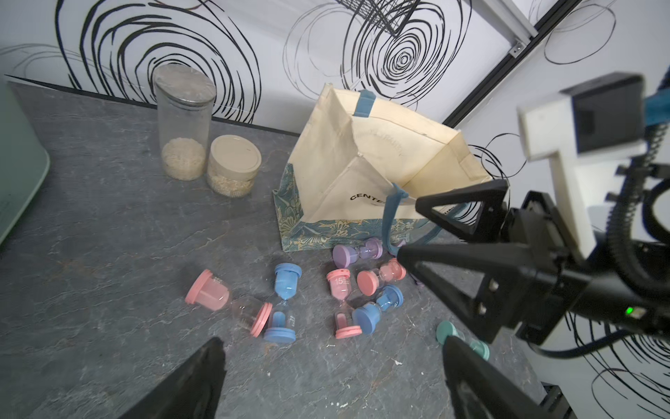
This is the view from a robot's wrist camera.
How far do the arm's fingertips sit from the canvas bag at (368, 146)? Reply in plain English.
41.5 cm from the fingertips.
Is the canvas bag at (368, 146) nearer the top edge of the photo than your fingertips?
Yes.
